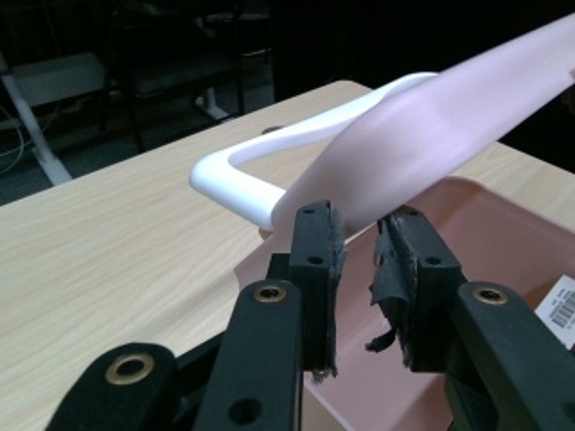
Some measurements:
Query: Please tell me the depth of the surface at (61,268) as seen from the camera. Roughly is fine.
Result: 16 inches.
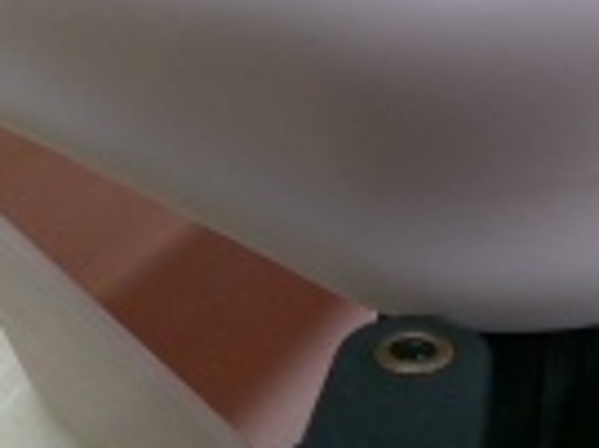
Query: Please tell me the depth of the surface at (441,126) as seen from the camera. Roughly is fine.
Result: 3 inches.
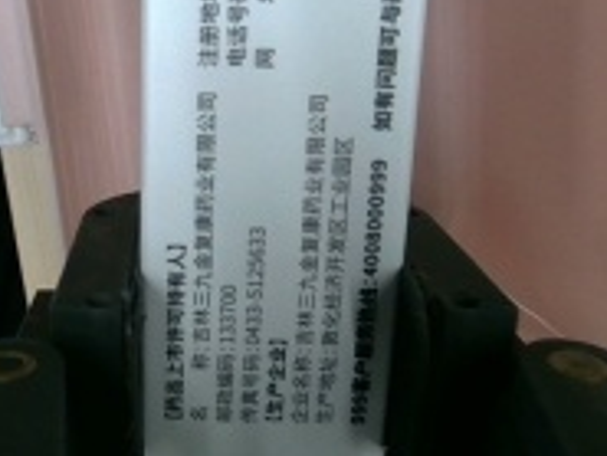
Query: Please tell me the depth of the surface at (516,237) as seen from the camera. Roughly is fine.
Result: 10 inches.
